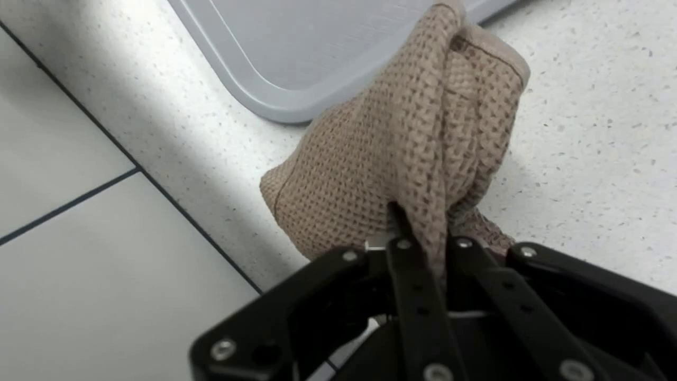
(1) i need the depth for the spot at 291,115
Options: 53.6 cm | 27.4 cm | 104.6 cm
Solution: 27.4 cm
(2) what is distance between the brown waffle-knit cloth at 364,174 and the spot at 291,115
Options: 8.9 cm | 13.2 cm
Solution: 13.2 cm
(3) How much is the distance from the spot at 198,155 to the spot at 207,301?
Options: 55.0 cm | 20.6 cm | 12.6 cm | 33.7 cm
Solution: 12.6 cm
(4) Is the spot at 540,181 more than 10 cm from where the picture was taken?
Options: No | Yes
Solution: Yes
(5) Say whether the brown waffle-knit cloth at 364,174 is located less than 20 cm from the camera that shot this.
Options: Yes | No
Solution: Yes
